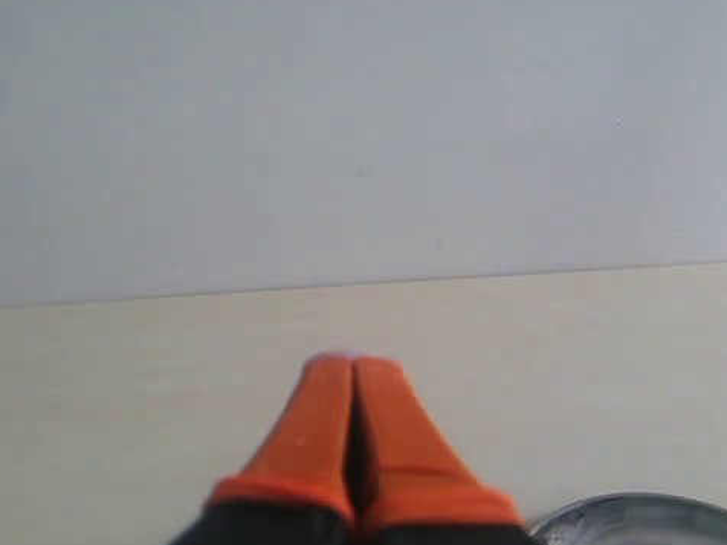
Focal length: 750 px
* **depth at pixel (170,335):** 655 mm
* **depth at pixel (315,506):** 78 mm
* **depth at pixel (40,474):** 532 mm
